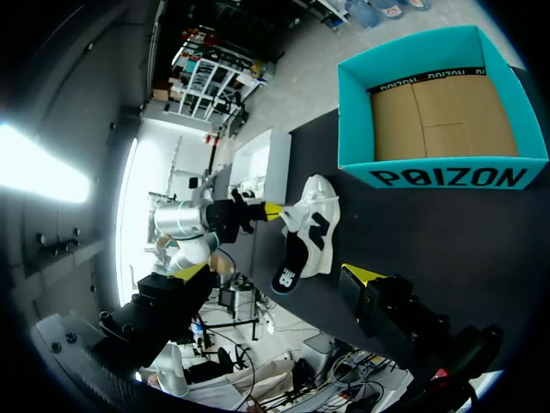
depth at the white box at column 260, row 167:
89 cm.
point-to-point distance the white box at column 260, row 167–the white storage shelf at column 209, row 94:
398 cm.
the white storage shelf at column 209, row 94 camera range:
362 cm.
